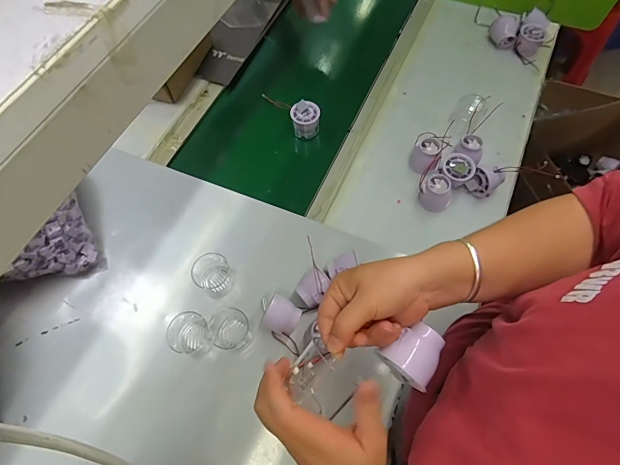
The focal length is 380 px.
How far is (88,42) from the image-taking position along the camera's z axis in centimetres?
18.8

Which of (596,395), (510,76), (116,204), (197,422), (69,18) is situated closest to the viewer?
(69,18)

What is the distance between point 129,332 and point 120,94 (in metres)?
0.472

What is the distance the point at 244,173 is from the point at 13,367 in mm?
516

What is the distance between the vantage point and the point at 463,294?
35.8 centimetres

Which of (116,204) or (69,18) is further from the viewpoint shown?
(116,204)

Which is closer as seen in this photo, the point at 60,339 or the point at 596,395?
the point at 596,395

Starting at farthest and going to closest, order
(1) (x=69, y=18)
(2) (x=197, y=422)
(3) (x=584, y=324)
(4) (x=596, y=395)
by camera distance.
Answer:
(2) (x=197, y=422) > (3) (x=584, y=324) > (4) (x=596, y=395) > (1) (x=69, y=18)

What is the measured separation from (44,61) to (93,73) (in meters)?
0.026

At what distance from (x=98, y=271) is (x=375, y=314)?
1.695ft

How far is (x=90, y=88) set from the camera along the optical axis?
0.199 meters

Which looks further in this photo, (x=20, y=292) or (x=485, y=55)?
(x=485, y=55)

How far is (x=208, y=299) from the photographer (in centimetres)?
61.9

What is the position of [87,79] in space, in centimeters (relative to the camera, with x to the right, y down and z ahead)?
(-11.5, -7.9, 19.6)

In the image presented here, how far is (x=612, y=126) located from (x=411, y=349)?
1116mm

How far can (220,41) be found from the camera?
891 mm

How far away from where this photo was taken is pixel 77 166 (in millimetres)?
210

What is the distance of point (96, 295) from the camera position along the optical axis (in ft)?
2.051

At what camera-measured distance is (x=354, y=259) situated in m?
0.601

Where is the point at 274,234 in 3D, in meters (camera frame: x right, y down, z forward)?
(-0.061, 0.004, 0.645)

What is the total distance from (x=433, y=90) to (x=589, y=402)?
0.765 m

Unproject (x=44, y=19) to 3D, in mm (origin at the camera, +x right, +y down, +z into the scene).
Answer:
(-129, -104, 185)

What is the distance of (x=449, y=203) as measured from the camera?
28.34 inches
